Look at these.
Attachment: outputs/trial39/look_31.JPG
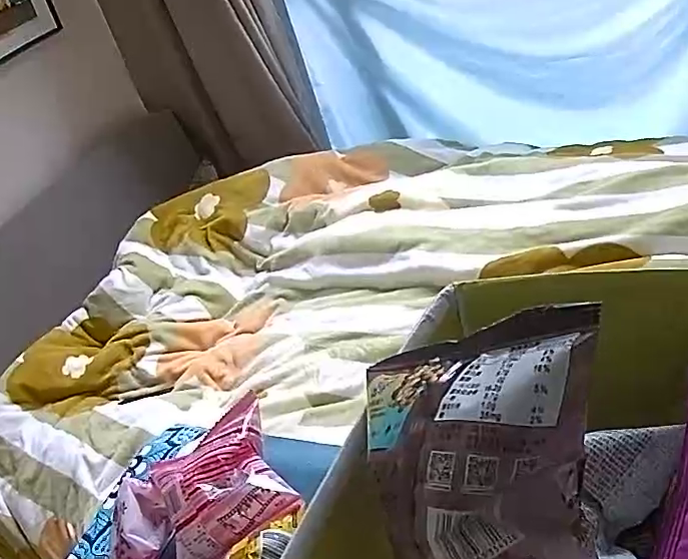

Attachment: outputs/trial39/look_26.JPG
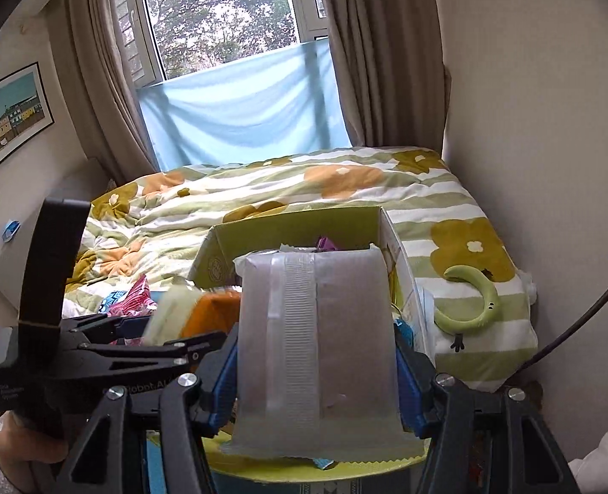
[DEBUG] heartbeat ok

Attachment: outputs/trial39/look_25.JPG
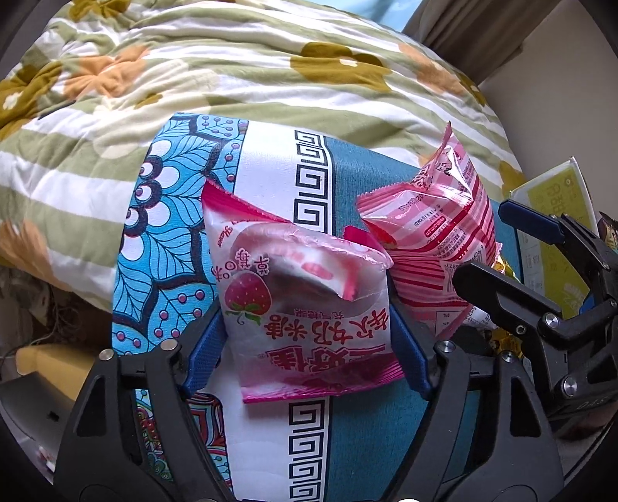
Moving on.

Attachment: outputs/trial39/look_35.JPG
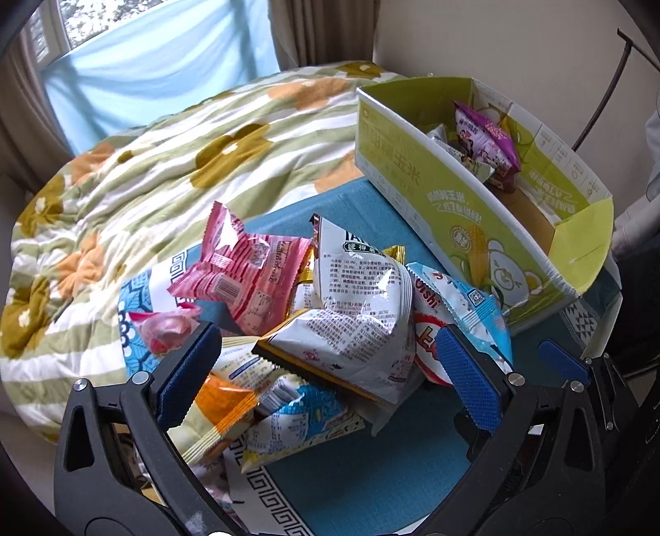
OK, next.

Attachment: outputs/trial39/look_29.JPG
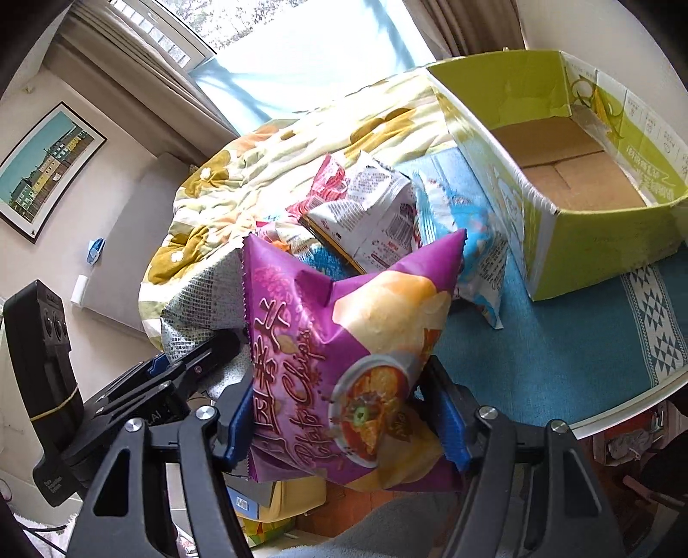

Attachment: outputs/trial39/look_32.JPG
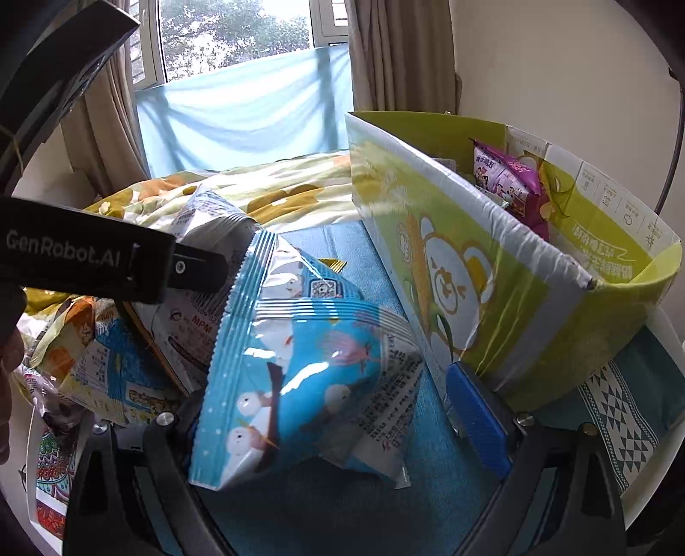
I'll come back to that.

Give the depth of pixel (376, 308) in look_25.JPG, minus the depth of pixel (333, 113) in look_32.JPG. -3.5 feet
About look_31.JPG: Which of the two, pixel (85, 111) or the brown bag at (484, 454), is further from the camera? Pixel (85, 111)
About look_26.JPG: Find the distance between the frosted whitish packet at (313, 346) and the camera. 0.3 feet
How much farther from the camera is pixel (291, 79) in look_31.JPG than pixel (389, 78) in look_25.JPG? 3.4 feet
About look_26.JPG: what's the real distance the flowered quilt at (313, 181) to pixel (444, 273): 1.8 feet
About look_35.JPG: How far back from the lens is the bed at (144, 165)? 2.1 feet
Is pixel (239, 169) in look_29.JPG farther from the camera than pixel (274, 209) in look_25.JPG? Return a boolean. True
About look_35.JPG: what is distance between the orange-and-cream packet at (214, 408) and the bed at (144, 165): 2.7 feet
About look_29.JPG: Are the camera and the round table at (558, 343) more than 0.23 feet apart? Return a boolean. True
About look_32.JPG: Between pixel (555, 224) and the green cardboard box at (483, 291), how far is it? 0.9 feet
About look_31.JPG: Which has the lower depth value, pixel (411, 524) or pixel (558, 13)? Pixel (411, 524)
